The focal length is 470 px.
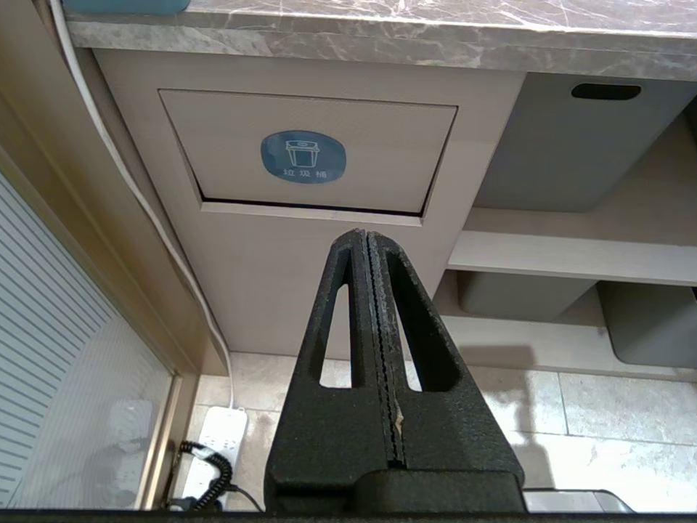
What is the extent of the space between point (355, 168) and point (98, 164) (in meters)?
0.290

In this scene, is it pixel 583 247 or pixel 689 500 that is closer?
pixel 583 247

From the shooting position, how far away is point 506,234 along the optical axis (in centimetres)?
79.5

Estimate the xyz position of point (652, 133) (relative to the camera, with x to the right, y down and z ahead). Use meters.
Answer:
(0.396, -0.167, 0.647)

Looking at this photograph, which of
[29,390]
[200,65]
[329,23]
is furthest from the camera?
[29,390]

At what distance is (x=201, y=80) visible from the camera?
18.05 inches

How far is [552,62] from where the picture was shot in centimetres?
39.2

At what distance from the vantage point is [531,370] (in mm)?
1136

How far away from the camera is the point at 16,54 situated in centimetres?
38.8

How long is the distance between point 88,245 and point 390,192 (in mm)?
388

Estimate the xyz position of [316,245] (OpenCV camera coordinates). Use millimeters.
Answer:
(-50, -24, 712)

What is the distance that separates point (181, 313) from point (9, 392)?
0.365 meters

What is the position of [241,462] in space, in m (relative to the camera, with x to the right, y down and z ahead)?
(-0.232, 0.433, 1.015)

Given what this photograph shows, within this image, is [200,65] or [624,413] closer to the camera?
[200,65]

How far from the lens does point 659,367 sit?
44.28 inches

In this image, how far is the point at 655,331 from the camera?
0.980 m

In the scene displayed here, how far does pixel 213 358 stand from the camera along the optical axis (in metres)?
1.051

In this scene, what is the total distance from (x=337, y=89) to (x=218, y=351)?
73.2 centimetres

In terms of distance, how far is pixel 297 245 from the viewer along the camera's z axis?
0.715 meters

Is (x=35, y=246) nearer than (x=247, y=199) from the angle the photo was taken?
Yes

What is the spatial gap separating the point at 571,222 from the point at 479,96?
0.432 m

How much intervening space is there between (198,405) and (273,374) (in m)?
0.184

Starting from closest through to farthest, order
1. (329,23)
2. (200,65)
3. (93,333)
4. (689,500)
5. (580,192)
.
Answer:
(329,23) < (200,65) < (93,333) < (580,192) < (689,500)
